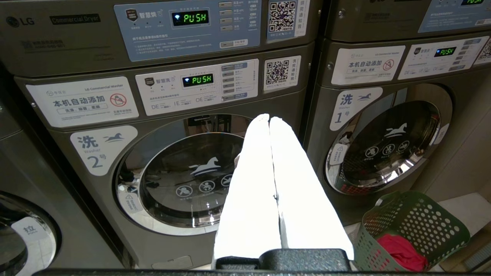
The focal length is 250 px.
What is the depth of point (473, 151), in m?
1.158
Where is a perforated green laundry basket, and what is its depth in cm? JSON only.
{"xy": [410, 222], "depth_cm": 121.1}
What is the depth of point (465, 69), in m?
0.799
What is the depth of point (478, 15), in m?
0.665
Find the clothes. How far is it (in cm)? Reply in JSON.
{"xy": [401, 251], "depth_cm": 117.0}
